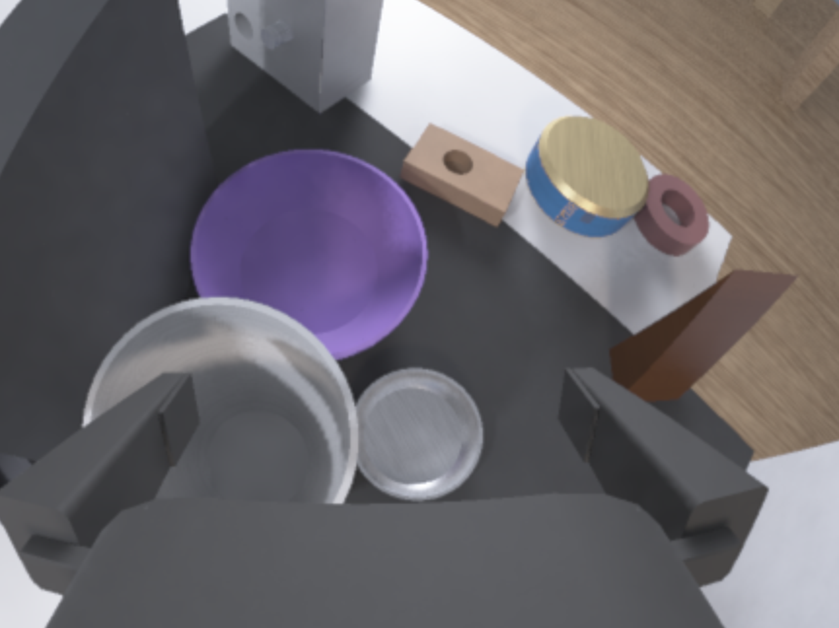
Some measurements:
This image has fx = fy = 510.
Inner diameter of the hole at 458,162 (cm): 2.0
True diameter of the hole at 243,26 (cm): 2.3
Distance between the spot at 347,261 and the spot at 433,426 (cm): 10.2
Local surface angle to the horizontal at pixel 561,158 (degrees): 1
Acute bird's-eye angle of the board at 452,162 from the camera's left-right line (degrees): 26
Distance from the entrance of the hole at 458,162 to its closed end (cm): 1.2
